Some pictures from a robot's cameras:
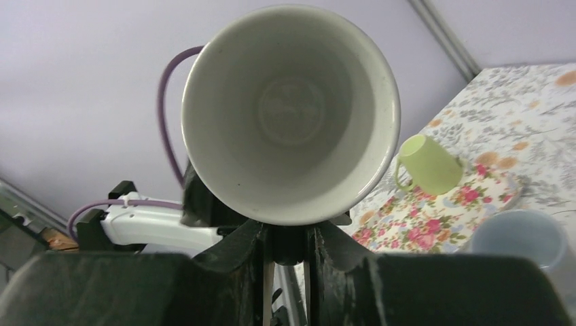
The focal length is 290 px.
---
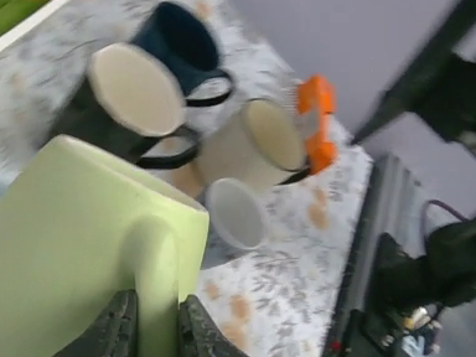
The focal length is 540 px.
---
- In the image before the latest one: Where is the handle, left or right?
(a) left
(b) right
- (b) right
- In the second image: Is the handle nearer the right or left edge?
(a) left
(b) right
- (a) left
